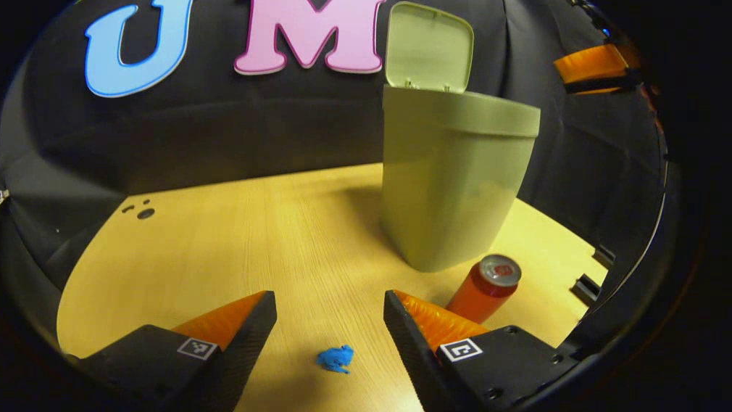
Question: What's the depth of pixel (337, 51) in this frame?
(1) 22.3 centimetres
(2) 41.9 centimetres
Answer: 2

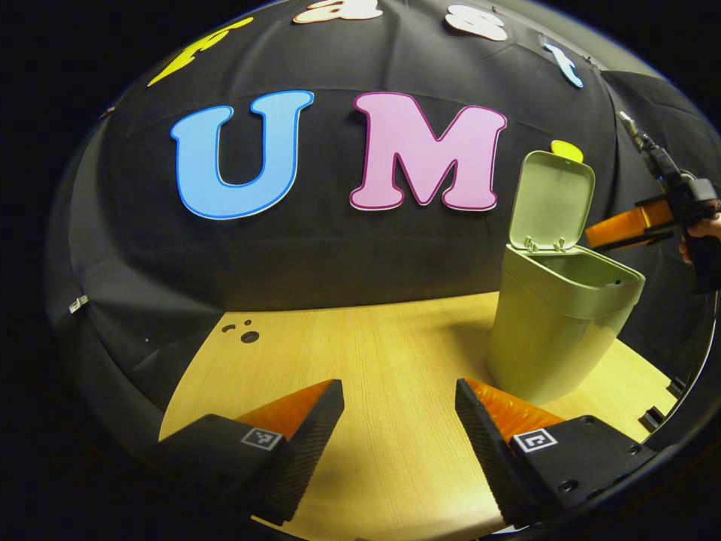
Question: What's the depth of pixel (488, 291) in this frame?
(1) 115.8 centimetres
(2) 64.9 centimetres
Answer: 2

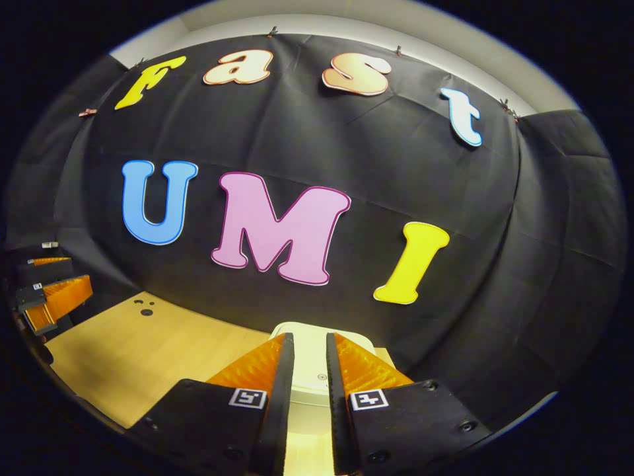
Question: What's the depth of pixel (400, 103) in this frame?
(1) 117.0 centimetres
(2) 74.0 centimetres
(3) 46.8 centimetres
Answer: 3

